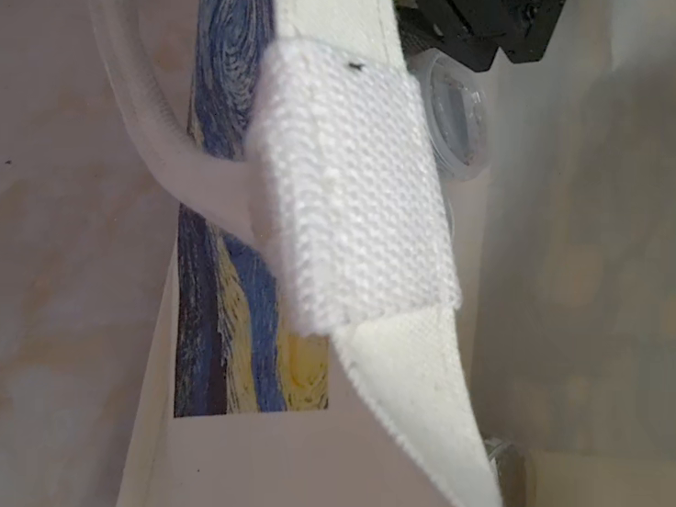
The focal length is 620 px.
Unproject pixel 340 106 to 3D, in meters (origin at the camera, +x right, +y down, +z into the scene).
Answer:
(0.001, -0.018, 0.082)

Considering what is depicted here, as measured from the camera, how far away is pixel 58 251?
1.334 feet

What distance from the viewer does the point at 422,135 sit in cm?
8.7

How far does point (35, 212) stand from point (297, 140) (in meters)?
0.374

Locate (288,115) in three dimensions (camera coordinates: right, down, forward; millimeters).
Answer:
(-5, -16, 79)

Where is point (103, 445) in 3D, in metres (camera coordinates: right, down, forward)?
(-0.118, 0.095, 0.376)

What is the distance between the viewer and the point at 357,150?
0.081 metres

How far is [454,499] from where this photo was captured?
77 millimetres

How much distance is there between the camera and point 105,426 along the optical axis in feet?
1.242

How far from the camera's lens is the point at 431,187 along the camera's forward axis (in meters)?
0.085

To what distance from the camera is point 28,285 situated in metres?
0.404

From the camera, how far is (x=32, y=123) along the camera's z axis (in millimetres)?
428

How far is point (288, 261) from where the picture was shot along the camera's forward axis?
0.076 metres
